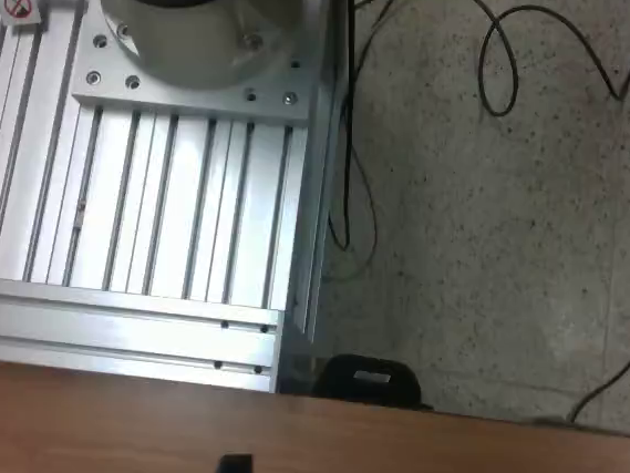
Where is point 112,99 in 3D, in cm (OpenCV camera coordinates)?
(-15.0, -10.2, 50.3)

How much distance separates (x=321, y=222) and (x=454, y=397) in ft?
1.353

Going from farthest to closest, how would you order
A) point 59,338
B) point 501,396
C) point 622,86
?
point 622,86 > point 501,396 > point 59,338

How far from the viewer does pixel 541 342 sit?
126.6 cm

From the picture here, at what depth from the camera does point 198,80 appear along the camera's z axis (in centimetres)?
49.4

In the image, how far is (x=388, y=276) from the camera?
4.247 feet

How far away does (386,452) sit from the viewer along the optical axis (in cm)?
53.1

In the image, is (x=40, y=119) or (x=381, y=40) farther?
(x=381, y=40)

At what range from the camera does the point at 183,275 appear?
0.498 meters

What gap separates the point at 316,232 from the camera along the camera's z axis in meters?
1.145

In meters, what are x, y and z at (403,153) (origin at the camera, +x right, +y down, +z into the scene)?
(0.176, -0.165, 1.343)

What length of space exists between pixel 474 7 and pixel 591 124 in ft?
1.096

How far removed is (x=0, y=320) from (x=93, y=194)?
0.365 ft

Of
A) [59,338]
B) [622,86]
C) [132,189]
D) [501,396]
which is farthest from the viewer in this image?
[622,86]

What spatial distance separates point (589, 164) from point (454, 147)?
0.849 ft

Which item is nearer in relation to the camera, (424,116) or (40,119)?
(40,119)

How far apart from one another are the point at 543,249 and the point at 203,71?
0.971 metres

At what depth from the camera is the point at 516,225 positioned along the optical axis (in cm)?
130.9

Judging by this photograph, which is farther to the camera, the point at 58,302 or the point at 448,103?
the point at 448,103

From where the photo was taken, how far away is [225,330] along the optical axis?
1.573 feet

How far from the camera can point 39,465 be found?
53.5 cm

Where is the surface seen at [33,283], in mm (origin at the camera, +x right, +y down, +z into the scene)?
(-202, 33, 488)

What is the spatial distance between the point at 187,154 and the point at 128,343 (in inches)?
5.79
